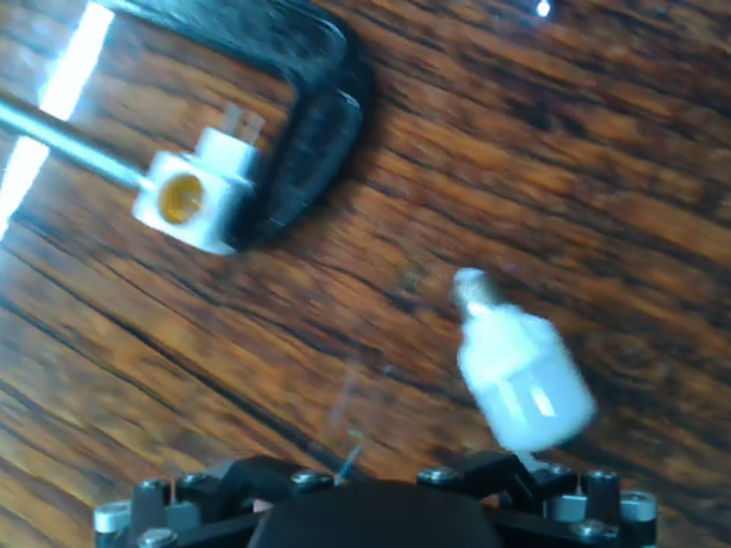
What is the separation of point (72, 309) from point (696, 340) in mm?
348

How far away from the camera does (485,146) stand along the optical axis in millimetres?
366

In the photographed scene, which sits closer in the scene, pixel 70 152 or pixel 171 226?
pixel 171 226

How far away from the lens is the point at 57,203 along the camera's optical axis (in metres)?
0.409

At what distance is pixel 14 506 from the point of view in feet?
1.382

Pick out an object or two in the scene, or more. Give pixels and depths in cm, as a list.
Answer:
- light bulb [521,373]: 31.8 cm
- black C-clamp [316,130]: 36.7 cm

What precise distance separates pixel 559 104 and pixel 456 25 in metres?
0.069

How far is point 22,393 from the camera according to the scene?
16.47 inches

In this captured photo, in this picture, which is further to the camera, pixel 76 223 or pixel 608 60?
pixel 76 223

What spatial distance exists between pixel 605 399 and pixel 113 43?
33.7 cm

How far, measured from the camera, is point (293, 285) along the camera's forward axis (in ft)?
1.273

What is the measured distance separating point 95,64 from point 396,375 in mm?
247

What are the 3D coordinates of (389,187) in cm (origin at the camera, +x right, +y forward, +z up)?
(1.3, 37.6, 4.7)

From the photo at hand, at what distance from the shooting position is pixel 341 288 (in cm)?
38.3

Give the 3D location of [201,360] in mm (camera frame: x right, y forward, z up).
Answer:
(-94, 399, -49)

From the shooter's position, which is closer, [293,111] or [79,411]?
[293,111]

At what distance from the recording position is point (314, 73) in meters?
0.365

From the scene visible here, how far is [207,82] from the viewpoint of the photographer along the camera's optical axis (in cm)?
39.0
